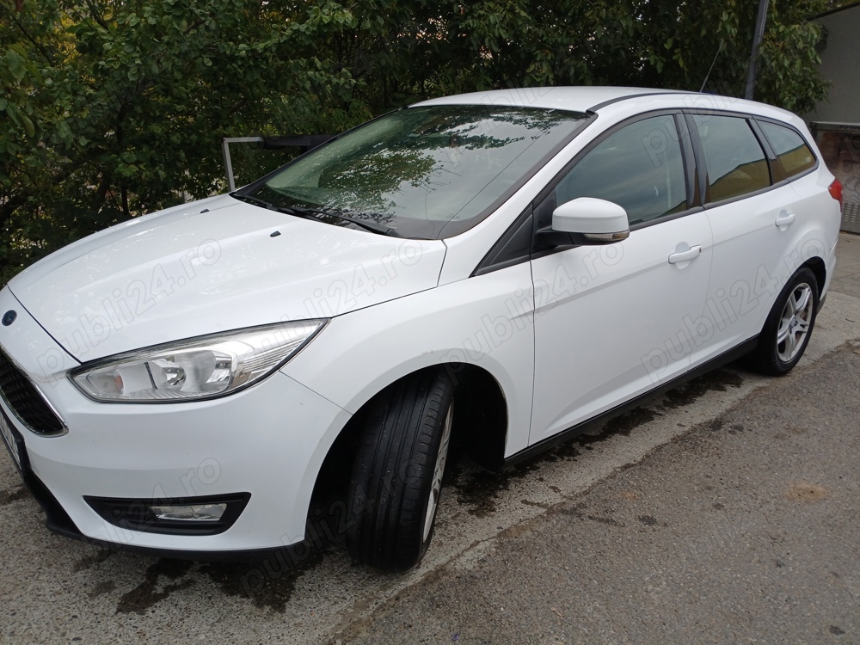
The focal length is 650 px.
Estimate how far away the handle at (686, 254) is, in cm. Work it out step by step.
Endpoints: (668, 261), (701, 249)
Real size: about 13.9 cm
Size in pixels = sqrt((701 - 668)^2 + (261 - 249)^2) = 35 px
Depth = focal length * real size / size in pixels = 650 * 13.9 / 35 = 258.1 cm
